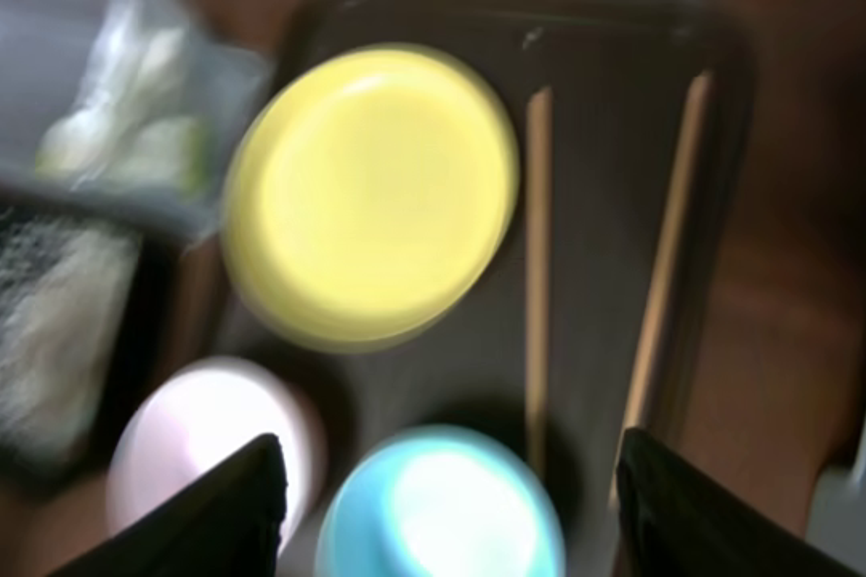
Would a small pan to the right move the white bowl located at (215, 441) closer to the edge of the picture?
yes

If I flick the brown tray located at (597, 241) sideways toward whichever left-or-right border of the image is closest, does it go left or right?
right

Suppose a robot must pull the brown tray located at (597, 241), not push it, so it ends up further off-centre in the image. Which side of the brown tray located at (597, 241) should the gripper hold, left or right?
right

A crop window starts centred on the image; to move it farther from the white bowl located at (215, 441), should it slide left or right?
right

